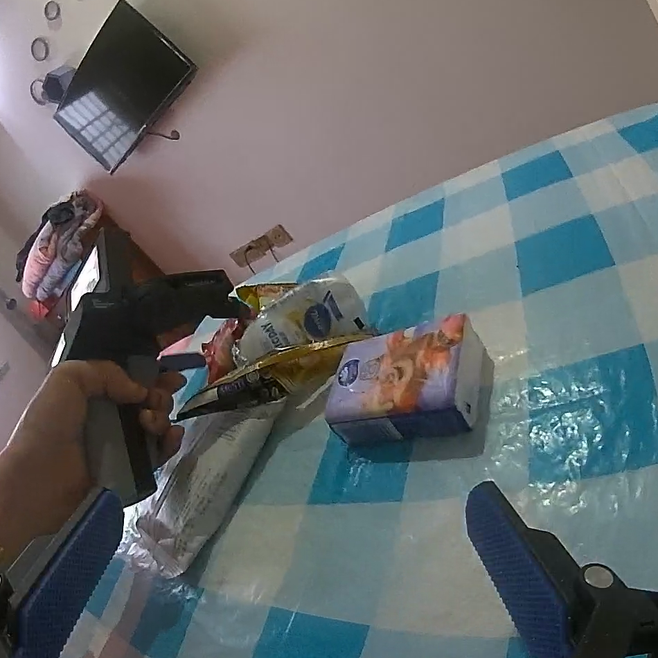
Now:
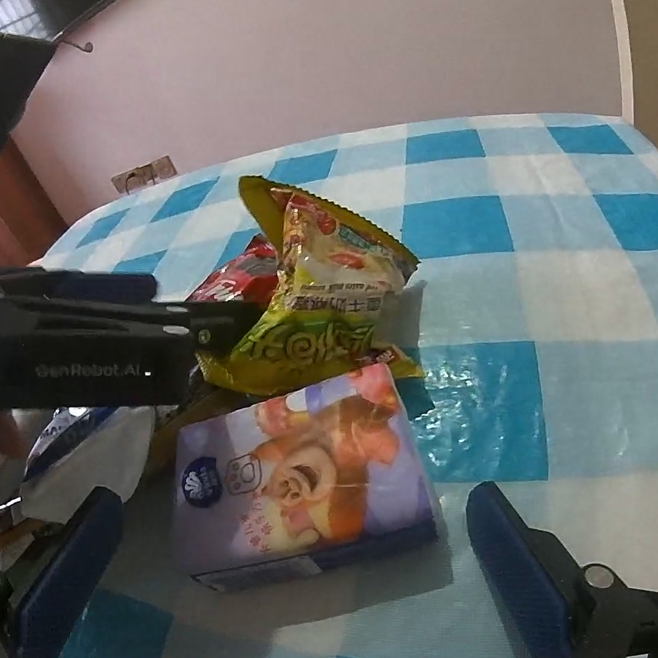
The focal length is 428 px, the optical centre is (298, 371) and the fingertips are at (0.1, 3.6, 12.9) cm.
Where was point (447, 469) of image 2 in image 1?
[587, 467]
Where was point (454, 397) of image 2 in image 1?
[585, 406]
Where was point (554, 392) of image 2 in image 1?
out of view
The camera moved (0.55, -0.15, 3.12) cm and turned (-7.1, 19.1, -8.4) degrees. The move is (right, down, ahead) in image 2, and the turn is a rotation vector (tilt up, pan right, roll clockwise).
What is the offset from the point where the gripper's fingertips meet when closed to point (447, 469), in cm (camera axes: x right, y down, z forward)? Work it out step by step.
Match in image 1: (587, 467)
Lens distortion: too large to triangulate
Depth: about 12.9 cm
Right of the camera: about 4.8 cm
Down from the camera: about 3.2 cm
From the fingertips = (right, down, depth) - fingertips = (4.8, 3.2, 12.9) - (0.1, 3.6, 12.9) = (4.7, -0.4, 0.0) cm
Would the fingertips close on that exact spot? maybe
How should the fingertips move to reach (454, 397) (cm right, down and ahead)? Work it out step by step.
Match in image 1: (585, 406)
Lens distortion: too large to triangulate
Depth: about 14.4 cm
Right of the camera: about 5.5 cm
Down from the camera: about 0.9 cm
From the fingertips = (right, down, depth) - fingertips = (5.5, 0.9, 14.4) - (0.1, 3.6, 12.9) = (5.4, -2.7, 1.5) cm
Would the fingertips close on that exact spot? no
